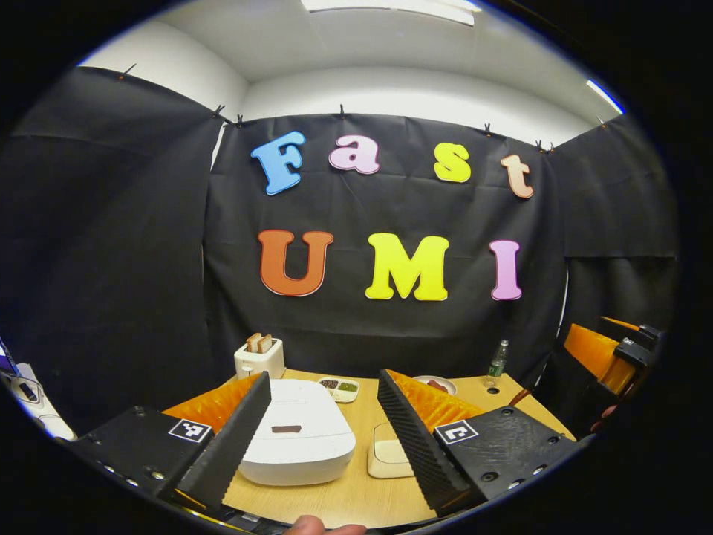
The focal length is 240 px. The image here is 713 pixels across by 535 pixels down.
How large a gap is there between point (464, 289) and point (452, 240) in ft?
0.754

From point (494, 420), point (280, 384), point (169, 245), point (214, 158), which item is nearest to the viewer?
point (494, 420)

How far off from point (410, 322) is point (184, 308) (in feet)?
3.029

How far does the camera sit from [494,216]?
2.888ft

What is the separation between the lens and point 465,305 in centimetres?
89.1

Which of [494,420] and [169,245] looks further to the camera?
[169,245]

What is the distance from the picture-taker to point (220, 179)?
0.893m

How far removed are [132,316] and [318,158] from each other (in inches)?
40.98

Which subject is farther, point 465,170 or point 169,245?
point 465,170

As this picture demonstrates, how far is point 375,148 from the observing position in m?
0.927

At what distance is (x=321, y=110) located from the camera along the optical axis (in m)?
0.948

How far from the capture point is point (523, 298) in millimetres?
858

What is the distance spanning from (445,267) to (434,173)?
452 mm

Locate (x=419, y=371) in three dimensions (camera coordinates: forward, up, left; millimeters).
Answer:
(889, -491, -275)

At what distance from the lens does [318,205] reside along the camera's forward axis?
36.83 inches

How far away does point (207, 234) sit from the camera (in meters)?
0.880

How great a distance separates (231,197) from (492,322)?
130.1cm

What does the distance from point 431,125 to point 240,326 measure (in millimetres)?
1373

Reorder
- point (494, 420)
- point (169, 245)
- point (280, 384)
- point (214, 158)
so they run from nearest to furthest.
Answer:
1. point (494, 420)
2. point (280, 384)
3. point (169, 245)
4. point (214, 158)

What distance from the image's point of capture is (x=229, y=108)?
841 millimetres

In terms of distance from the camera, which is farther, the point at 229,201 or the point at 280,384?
the point at 229,201

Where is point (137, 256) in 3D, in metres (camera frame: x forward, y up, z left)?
(0.557, 0.046, 0.750)

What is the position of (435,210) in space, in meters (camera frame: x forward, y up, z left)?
(0.908, 0.262, -0.327)
